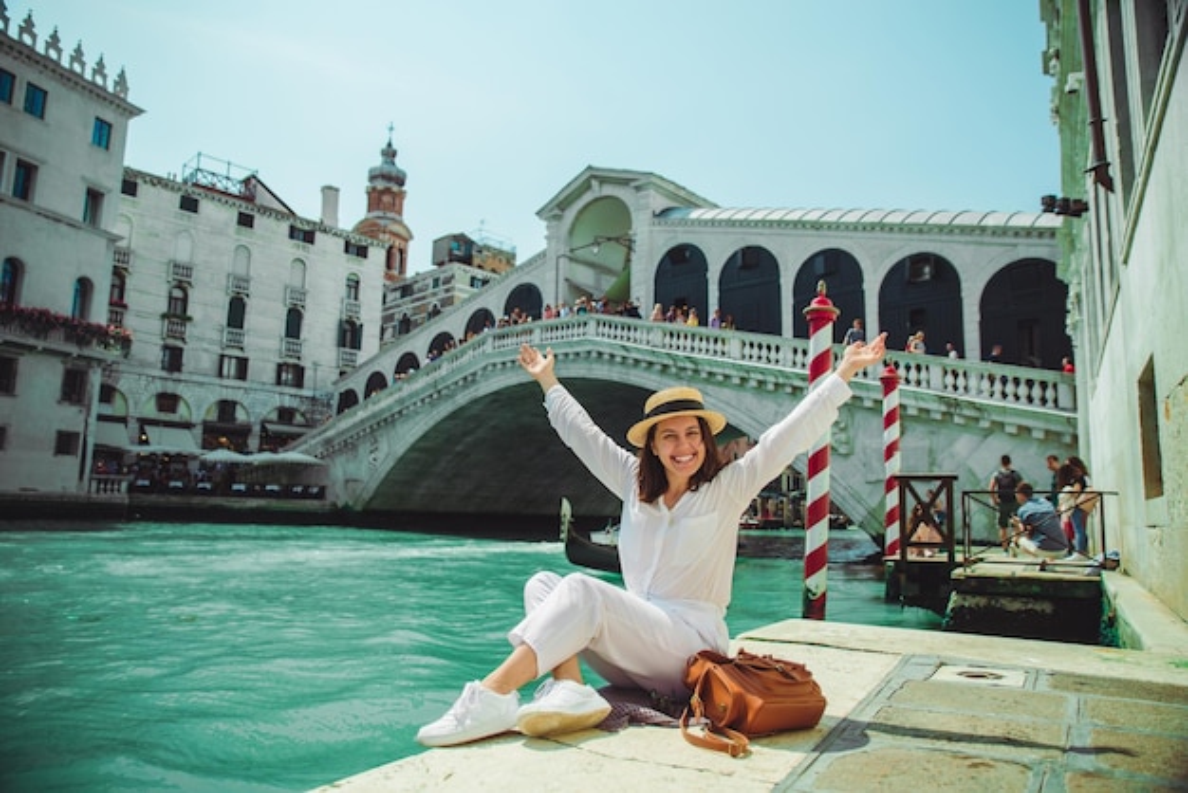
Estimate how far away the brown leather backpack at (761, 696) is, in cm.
173.0
